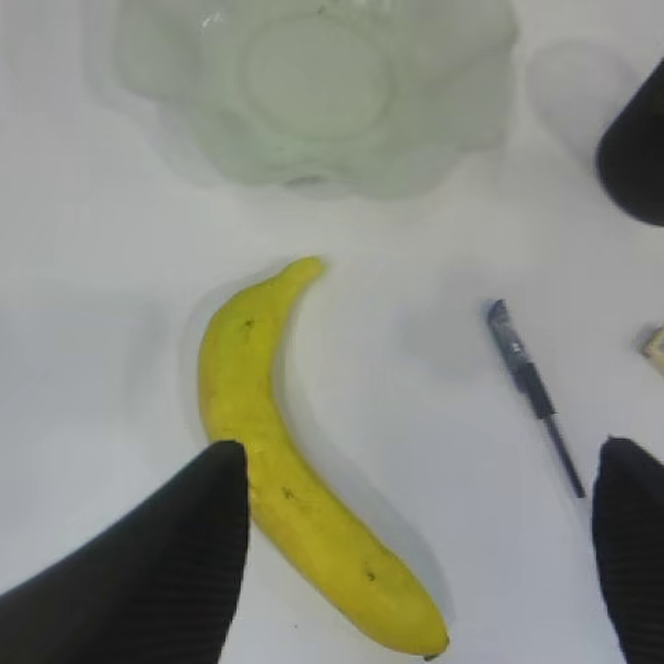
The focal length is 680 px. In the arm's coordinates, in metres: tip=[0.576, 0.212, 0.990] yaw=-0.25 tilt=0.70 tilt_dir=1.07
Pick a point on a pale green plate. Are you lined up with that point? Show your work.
Pale green plate: pixel (311, 90)
Going straight down, the gripper lands at: (329, 517)
Gap right in the image ≈ -0.016 m
Gap up in the image ≈ 0.242 m
Image right, in the arm's axes = (cos(yaw), sin(yaw)) = (cos(-0.25), sin(-0.25)) = (0.969, -0.247)
Image up, in the arm's axes = (-sin(yaw), cos(yaw)) = (0.247, 0.969)
Move = gap right × image right + gap up × image up = -0.016 × (0.969, -0.247) + 0.242 × (0.247, 0.969) = (0.044, 0.238) m
New position = tip + move = (0.576, 0.212) + (0.044, 0.238) = (0.620, 0.450) m
Length of the move = √(0.044² + 0.238²) = 0.242 m
Lined up (within 0.02 m)? 0.242 ≥ 0.02, so no
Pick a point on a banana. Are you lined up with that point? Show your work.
Banana: pixel (306, 498)
Going straight down, the gripper lands at: (329, 517)
Gap right in the image ≈ -0.010 m
Gap up in the image ≈ 0.008 m
Image right, in the arm's axes = (cos(yaw), sin(yaw)) = (cos(-0.25), sin(-0.25)) = (0.969, -0.247)
Image up, in the arm's axes = (-sin(yaw), cos(yaw)) = (0.247, 0.969)
Move = gap right × image right + gap up × image up = -0.010 × (0.969, -0.247) + 0.008 × (0.247, 0.969) = (-0.008, 0.010) m
New position = tip + move = (0.576, 0.212) + (-0.008, 0.010) = (0.568, 0.222) m
Length of the move = √((-0.008)² + 0.010²) = 0.013 m
Lined up (within 0.02 m)? 0.013 < 0.02, so yes
